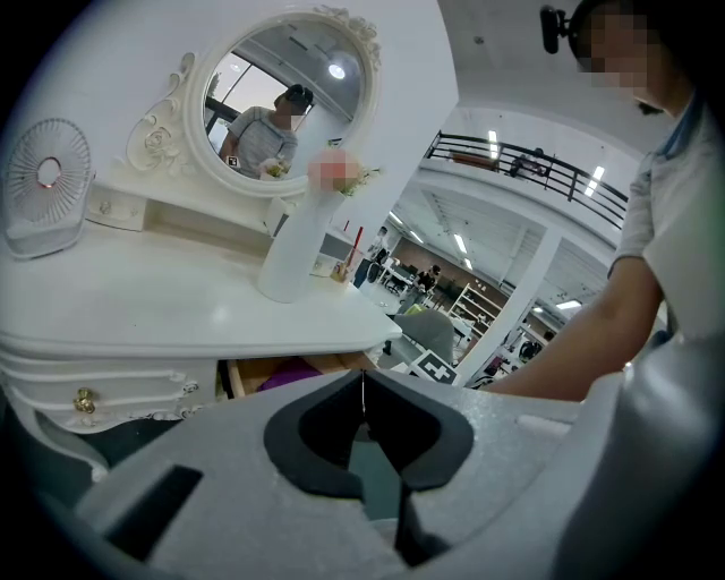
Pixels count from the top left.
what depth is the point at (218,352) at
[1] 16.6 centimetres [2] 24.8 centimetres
[1]
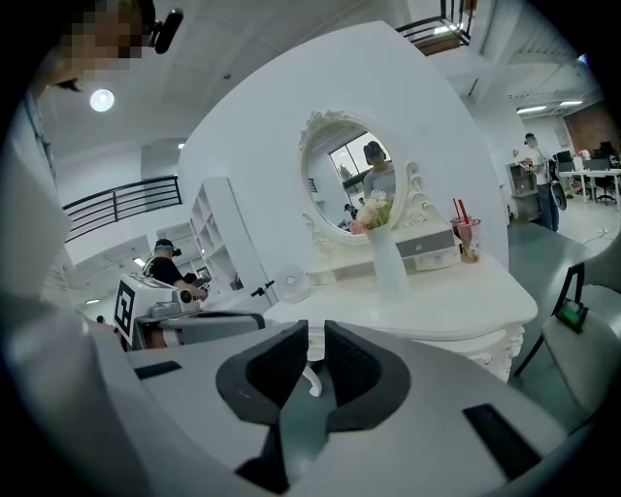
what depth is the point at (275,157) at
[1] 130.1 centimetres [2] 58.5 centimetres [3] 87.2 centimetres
[3]
